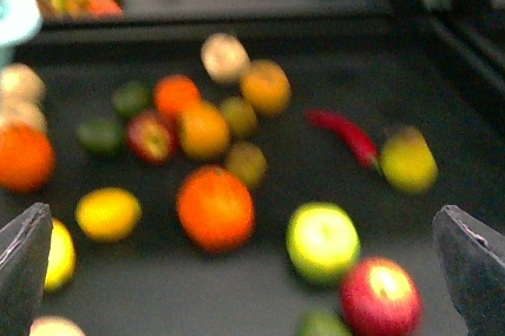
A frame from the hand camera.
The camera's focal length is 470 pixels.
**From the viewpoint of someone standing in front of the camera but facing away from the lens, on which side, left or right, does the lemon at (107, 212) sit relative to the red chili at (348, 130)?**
Left.

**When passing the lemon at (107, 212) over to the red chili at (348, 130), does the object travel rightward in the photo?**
Yes.

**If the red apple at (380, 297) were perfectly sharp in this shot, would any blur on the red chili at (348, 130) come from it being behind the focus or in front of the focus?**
Behind the focus.

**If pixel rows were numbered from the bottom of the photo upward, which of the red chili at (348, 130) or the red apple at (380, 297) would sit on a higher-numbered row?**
The red chili.

